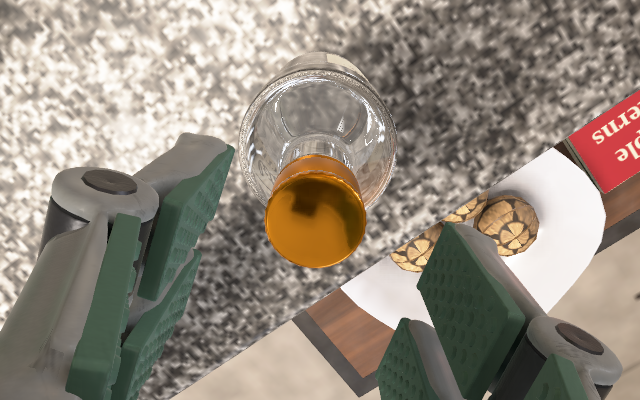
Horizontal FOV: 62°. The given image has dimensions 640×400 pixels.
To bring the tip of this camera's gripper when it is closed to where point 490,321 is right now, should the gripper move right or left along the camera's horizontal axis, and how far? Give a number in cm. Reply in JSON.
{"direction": "right", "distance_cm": 3.4}

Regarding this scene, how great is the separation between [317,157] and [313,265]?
0.038 meters

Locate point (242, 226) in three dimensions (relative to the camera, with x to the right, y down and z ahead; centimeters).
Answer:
(-6.8, 2.3, 46.4)

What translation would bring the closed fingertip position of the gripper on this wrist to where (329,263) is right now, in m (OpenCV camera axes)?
(0.006, -0.002, 0.050)

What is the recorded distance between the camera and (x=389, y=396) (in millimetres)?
135

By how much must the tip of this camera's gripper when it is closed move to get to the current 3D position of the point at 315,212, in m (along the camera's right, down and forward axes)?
(0.001, -0.019, 0.045)

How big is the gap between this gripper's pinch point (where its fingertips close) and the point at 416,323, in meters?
0.034

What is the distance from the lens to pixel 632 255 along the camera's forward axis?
4.759ft

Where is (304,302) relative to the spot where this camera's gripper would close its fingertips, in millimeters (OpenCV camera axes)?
(-11, 71, 361)

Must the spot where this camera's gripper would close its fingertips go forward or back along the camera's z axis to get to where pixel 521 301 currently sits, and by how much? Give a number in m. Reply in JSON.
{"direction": "back", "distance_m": 0.024}

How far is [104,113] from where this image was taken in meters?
0.434

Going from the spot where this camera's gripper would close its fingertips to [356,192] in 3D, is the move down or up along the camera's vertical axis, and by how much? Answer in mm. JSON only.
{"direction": "up", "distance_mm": 26}

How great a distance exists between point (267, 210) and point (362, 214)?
0.101 ft

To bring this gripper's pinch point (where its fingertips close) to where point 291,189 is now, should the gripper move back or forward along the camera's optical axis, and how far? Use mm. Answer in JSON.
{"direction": "forward", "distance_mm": 42}

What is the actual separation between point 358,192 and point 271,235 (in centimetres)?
3.2

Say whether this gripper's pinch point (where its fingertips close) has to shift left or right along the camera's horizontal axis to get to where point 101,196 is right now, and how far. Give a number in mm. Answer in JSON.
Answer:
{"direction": "left", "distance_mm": 29}

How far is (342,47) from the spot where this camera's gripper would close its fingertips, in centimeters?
32.4

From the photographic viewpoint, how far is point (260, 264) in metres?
0.476

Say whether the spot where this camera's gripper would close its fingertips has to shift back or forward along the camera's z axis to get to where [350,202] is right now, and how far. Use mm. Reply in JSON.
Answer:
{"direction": "forward", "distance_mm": 43}

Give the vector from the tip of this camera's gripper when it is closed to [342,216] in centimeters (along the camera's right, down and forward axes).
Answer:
(1.0, -1.8, 4.5)
